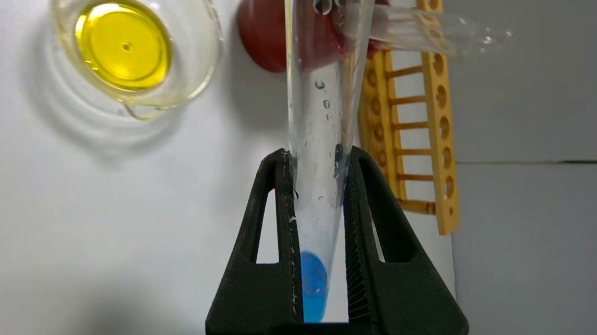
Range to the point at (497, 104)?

About 476 millimeters from the camera.

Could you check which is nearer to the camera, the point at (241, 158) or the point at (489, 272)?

The point at (241, 158), I think.

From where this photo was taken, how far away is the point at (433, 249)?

522 millimeters, roughly.

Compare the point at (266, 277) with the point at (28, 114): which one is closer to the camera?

I'd say the point at (266, 277).

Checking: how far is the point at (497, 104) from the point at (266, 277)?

Estimated: 494 millimeters.

